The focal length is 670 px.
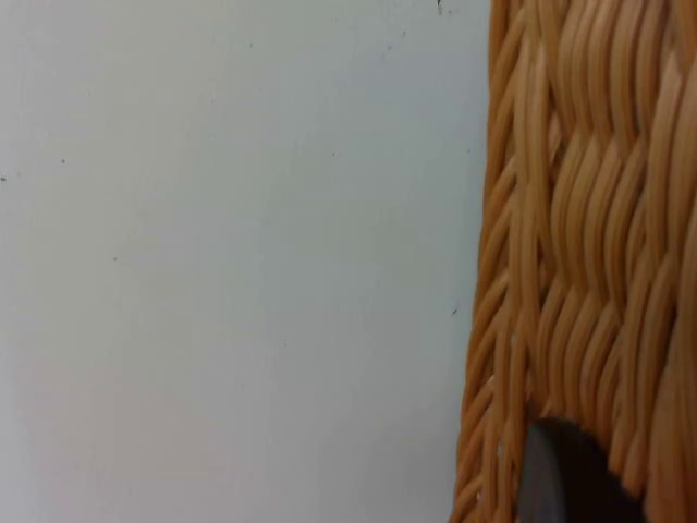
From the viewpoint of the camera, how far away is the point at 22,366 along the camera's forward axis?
197 millimetres

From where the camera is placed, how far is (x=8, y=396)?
0.654ft

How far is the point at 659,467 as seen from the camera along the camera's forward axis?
9.4 centimetres

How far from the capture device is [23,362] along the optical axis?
7.76 inches

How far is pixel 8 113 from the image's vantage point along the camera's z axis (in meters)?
0.179

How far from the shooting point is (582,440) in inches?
4.09

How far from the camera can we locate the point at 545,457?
10.4 cm

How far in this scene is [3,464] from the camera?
205 millimetres

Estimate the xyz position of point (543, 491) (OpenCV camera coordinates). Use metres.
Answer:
(0.029, 0.033, 0.102)

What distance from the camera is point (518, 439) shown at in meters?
0.127

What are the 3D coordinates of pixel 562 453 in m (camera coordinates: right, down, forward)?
(0.031, 0.027, 0.099)

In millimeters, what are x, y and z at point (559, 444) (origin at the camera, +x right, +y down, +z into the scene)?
(32, 26, 103)
